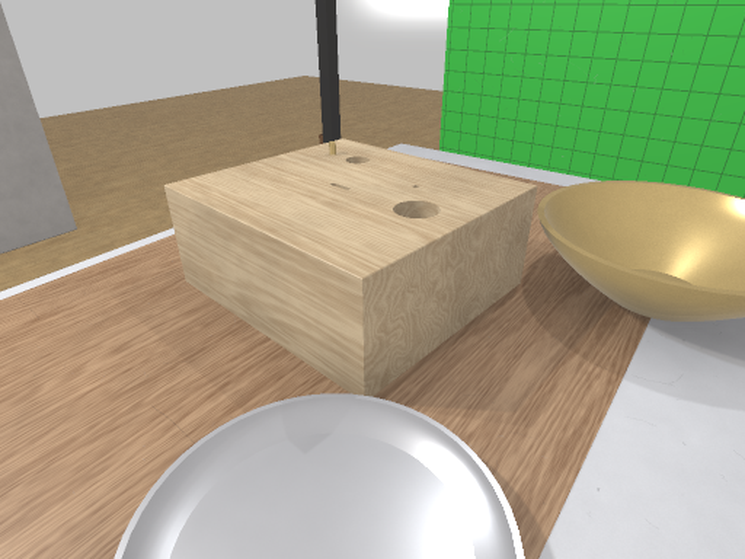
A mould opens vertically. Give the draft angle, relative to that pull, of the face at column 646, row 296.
42°
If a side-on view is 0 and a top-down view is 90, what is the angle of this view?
30°
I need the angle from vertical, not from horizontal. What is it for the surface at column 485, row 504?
50°
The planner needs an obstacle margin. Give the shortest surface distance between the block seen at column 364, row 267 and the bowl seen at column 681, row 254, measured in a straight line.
0.4 centimeters
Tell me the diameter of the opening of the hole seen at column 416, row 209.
3.0 centimeters
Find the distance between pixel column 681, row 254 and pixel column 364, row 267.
29.3 centimeters
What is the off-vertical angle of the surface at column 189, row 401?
90°
